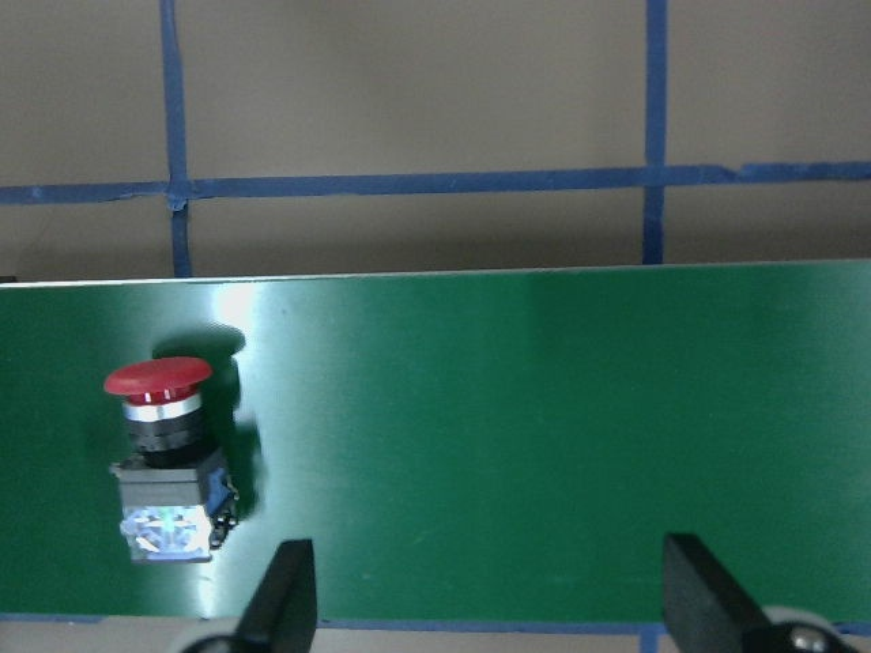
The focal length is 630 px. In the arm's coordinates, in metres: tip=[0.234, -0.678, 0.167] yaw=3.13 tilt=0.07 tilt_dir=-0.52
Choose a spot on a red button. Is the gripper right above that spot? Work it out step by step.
Red button: at (161, 380)
Spot straight below the gripper: (485, 450)
Error right in the image ≈ -0.125 m
Error up in the image ≈ 0.034 m
Image right, in the arm's axes = (cos(yaw), sin(yaw)) = (cos(3.13), sin(3.13)) = (-1.000, 0.012)
Image up, in the arm's axes = (-sin(yaw), cos(yaw)) = (-0.012, -1.000)
Move = error right × image right + error up × image up = -0.125 × (-1.000, 0.012) + 0.034 × (-0.012, -1.000) = (0.125, -0.036) m
New position = tip + move = (0.234, -0.678) + (0.125, -0.036) = (0.359, -0.714) m
Length of the move = √(0.125² + (-0.036)²) = 0.130 m
Lined up (within 0.02 m)? 0.130 ≥ 0.02, so no
